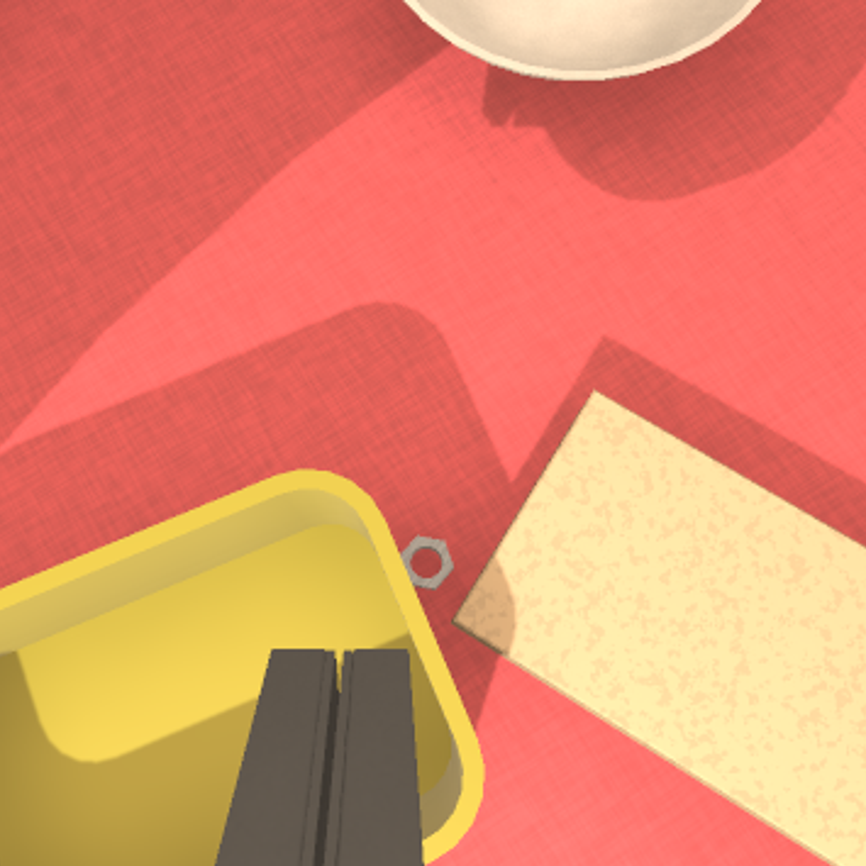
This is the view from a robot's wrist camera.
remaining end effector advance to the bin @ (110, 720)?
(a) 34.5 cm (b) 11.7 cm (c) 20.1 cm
b
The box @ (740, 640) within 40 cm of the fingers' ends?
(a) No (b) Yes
b
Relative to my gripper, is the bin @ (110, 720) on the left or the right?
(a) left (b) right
a
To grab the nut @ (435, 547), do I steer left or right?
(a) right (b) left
a
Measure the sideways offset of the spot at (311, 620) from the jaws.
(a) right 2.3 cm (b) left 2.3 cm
b
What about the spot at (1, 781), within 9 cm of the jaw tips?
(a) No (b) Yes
a
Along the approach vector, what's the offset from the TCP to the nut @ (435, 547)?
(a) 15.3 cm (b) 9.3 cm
a
